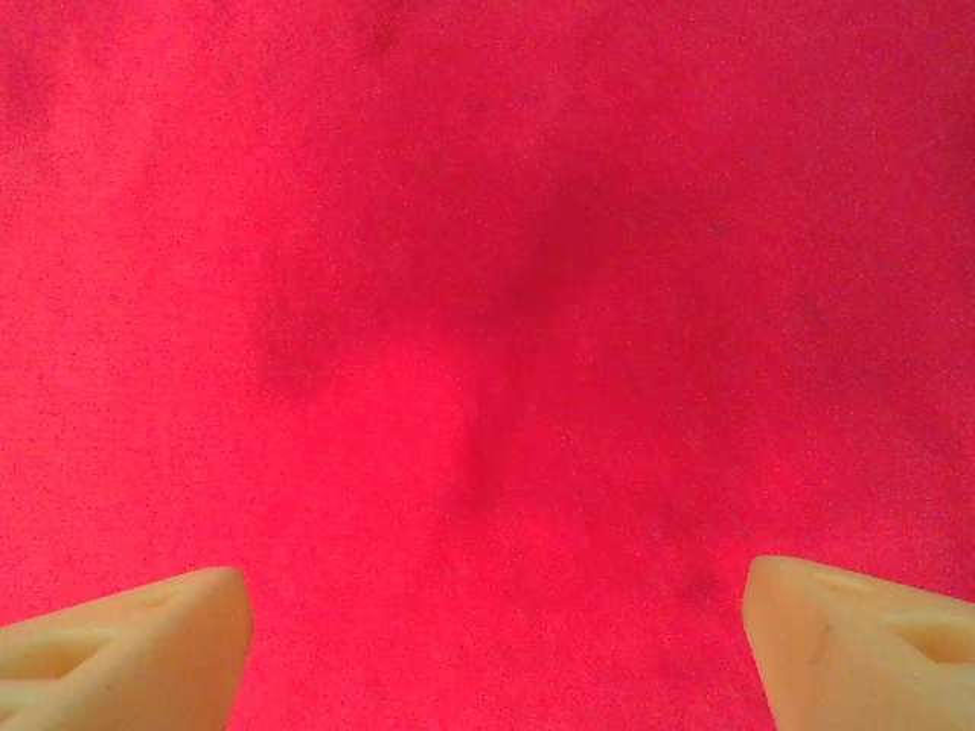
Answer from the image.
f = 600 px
Operator: How far should you strafe to line up with the red cloth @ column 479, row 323? Answer in a sentence.
Robot: I'd say 0.3 cm to the left.
Operator: how far is the red cloth off the gripper line vertically in the hand cam
Tell me briefly.
Robot: Around 1.9 cm up, I think.
Operator: Along the approach direction, how far must the gripper still advance to reach the red cloth? Tell me briefly.
Robot: Approx. 6.8 cm.
